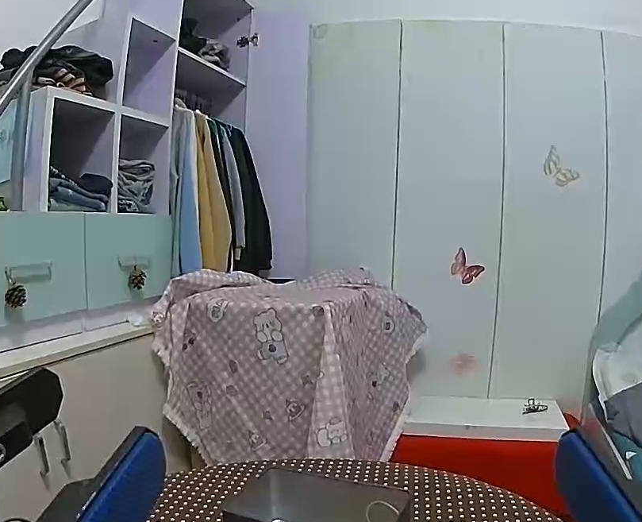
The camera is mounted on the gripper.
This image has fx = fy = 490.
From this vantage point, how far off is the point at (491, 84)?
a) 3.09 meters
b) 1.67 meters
b
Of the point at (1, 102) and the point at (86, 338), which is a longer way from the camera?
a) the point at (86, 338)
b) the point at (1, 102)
a
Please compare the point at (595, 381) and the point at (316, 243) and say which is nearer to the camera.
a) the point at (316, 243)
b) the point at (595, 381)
b
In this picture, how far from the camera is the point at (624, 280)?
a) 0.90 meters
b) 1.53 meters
b
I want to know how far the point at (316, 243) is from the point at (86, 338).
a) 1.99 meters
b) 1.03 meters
b
